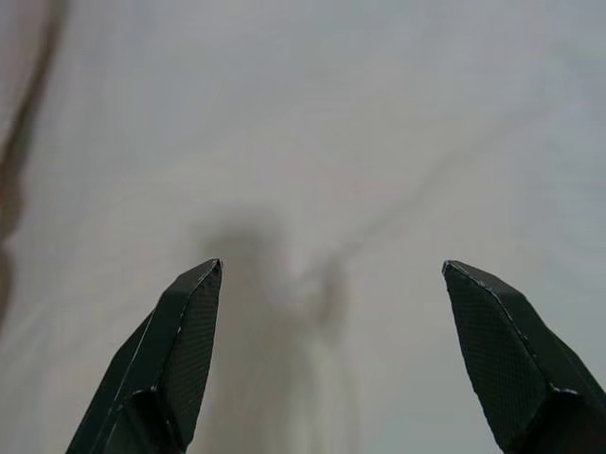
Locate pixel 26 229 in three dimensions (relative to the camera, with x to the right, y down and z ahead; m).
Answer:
(-0.245, 0.006, 0.336)

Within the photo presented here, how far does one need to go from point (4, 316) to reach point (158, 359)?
12.79 inches

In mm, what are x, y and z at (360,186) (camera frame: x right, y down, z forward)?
(39, -25, 269)

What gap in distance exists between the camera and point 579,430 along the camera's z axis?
6.4cm

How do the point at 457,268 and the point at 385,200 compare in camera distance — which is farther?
the point at 385,200

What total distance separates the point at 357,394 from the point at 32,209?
31.9 centimetres

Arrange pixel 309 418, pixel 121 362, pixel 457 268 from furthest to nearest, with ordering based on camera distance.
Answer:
pixel 309 418 > pixel 457 268 > pixel 121 362

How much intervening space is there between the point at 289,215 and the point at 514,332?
207 mm

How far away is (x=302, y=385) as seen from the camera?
23.3cm

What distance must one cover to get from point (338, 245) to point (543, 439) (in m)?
0.190

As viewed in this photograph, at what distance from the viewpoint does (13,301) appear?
1.023 feet

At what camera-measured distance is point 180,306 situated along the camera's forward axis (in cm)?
8.3

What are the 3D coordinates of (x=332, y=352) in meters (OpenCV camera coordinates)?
(0.017, 0.079, 0.235)

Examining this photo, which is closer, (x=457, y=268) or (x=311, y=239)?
(x=457, y=268)

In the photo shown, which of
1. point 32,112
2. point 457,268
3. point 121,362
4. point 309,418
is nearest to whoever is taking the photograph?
point 121,362

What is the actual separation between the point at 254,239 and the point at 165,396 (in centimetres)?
20.6

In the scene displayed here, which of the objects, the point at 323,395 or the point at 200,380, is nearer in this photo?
the point at 200,380

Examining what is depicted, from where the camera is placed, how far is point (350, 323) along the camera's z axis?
0.238 m

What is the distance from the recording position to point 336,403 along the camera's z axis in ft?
0.736

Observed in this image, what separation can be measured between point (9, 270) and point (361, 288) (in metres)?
0.297

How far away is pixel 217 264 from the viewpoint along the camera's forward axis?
10.7 centimetres

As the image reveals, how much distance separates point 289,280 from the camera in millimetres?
258

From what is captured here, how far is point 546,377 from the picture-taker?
0.067m
